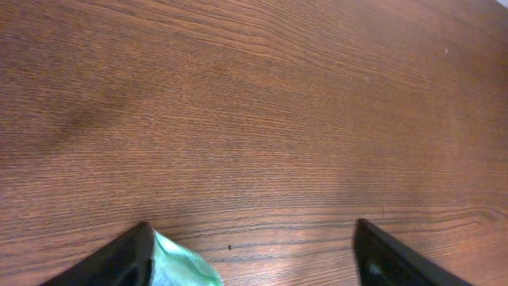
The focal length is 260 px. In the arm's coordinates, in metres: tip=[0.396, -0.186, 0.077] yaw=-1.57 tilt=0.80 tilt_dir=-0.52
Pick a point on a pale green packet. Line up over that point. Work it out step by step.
Pale green packet: at (180, 268)
Going straight down, the gripper lands at: (191, 218)
Error right in the picture ≈ -0.010 m
Error up in the picture ≈ -0.026 m
Picture right, in the arm's axes = (cos(yaw), sin(yaw)) = (cos(-1.57), sin(-1.57)) = (0.001, -1.000)
Picture up, in the arm's axes = (-sin(yaw), cos(yaw)) = (1.000, 0.001)
Move = error right × picture right + error up × picture up = -0.010 × (0.001, -1.000) + (-0.026) × (1.000, 0.001) = (-0.026, 0.010) m
Goal = tip + move = (0.396, -0.186) + (-0.026, 0.010) = (0.370, -0.176) m
Distance to move = √((-0.026)² + 0.010²) = 0.028 m
Already lined up (within 0.02 m)? 0.028 ≥ 0.02, so no
